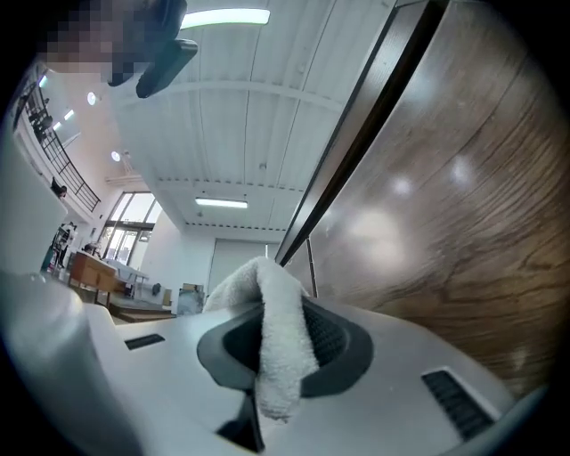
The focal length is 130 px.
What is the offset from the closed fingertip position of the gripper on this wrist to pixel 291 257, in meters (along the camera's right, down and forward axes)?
(0.017, 0.023, 0.238)

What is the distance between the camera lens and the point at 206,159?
233.7cm

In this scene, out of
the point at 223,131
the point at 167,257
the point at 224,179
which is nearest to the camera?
the point at 223,131

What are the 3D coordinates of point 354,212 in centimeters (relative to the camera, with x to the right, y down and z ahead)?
(7.3, -1.7, 13.6)

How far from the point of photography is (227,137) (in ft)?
6.68

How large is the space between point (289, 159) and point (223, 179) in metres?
1.56

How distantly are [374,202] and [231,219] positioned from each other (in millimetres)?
4567

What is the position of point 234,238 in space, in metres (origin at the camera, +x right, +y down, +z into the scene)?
(-1.893, 0.347, 4.587)

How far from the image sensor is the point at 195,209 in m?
3.62

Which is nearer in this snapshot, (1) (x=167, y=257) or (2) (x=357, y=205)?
(2) (x=357, y=205)

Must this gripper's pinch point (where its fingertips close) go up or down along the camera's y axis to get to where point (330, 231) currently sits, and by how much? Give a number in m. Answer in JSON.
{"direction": "up", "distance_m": 0.049}

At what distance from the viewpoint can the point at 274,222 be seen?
452.7 centimetres

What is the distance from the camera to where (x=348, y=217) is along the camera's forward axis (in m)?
0.15

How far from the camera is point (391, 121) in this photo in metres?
0.08

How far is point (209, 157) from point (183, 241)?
128.59 inches

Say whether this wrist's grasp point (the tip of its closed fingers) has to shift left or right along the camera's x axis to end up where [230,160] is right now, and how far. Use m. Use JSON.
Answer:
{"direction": "left", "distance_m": 1.171}

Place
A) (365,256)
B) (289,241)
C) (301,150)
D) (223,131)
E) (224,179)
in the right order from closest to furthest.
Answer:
1. (365,256)
2. (289,241)
3. (223,131)
4. (301,150)
5. (224,179)

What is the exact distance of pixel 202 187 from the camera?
9.264 feet

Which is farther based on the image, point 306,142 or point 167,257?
point 167,257

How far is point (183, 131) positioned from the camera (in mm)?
1735

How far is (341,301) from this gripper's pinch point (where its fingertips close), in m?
0.09

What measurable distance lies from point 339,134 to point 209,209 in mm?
4319

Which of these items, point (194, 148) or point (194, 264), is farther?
point (194, 264)

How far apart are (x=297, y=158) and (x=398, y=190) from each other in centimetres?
284.4

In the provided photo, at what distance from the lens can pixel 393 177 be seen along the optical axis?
0.09m

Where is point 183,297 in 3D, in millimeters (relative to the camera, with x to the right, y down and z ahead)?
(-2669, 1784, 2712)

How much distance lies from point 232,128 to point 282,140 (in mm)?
926
